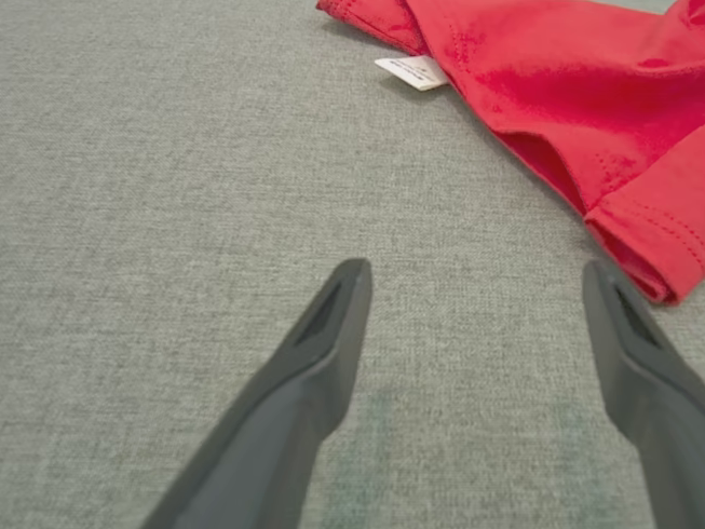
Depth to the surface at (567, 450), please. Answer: 4.7 in
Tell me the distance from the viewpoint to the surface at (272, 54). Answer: 9.5 in
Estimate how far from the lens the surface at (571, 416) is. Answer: 4.9 in
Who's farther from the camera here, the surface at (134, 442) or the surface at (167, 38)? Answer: the surface at (167, 38)
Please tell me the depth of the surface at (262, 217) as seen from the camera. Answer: 6.8 in
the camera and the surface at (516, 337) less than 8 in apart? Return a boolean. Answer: true
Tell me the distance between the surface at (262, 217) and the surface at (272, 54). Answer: 4.1 in
